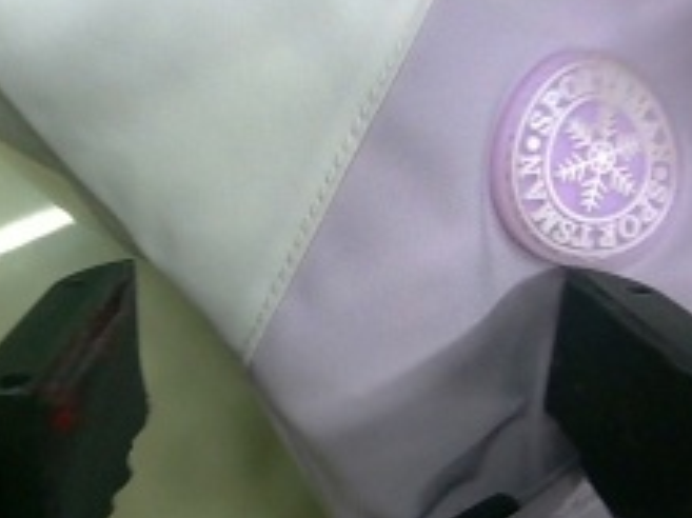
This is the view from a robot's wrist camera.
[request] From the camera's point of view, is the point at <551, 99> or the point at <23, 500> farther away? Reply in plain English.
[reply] Probably the point at <551, 99>.
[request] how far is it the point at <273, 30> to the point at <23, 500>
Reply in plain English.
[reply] Somewhere around 5.5 centimetres.
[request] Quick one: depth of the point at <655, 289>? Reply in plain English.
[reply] The depth is 9.0 centimetres.
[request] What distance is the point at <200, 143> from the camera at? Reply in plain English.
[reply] It's roughly 7.8 centimetres from the lens.
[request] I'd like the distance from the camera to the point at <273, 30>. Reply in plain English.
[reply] Somewhere near 7.7 centimetres.
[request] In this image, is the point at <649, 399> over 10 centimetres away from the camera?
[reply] No.
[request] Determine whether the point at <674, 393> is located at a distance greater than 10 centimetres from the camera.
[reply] No.
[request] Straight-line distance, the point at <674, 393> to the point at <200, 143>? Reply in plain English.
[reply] Straight line: 5.5 centimetres.
